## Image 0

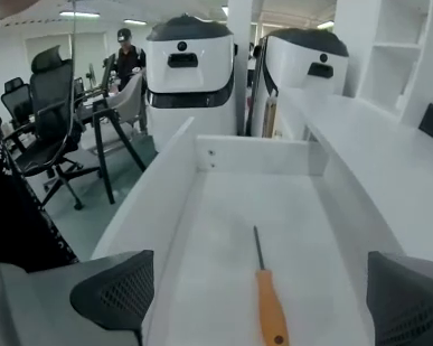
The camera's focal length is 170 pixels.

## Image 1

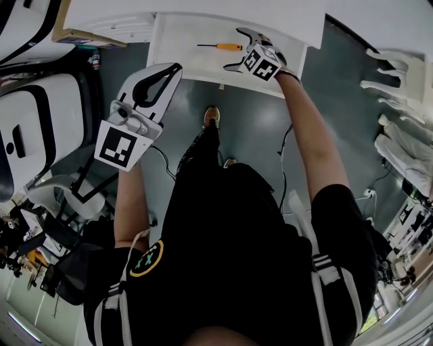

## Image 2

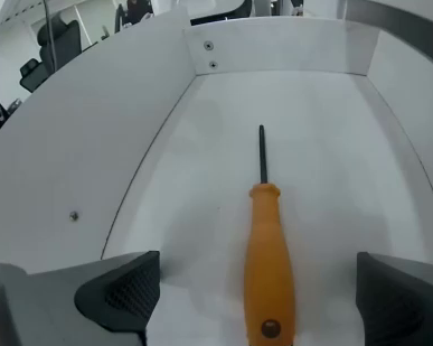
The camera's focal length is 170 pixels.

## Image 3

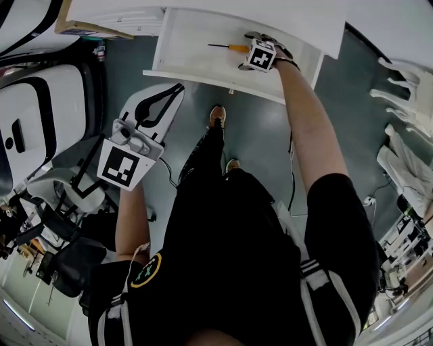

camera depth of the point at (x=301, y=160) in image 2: 12 cm
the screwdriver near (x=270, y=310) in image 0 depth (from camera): 15 cm
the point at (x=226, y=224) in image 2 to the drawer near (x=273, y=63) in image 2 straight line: 23 cm
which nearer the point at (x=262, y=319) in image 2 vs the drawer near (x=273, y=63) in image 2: the point at (x=262, y=319) in image 2
